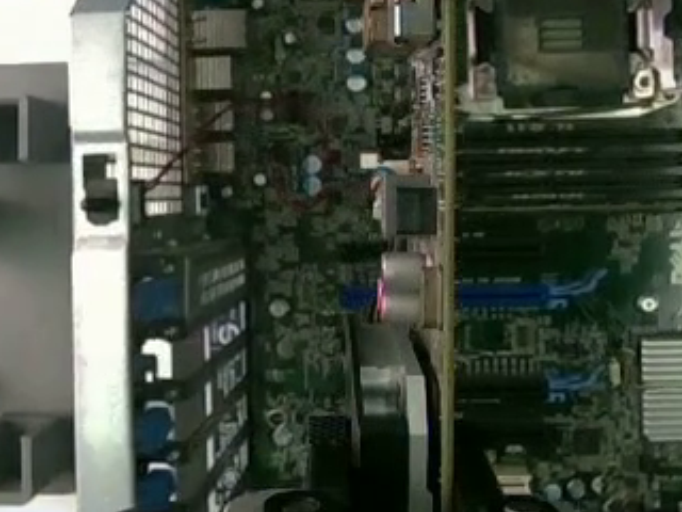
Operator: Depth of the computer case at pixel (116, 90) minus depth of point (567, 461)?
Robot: Around -14.6 cm.
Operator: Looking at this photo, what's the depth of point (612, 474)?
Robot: Around 37.9 cm.
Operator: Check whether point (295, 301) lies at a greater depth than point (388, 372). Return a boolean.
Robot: True
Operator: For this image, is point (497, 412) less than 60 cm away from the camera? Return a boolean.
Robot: True
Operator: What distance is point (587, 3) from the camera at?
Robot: Around 36.2 cm.
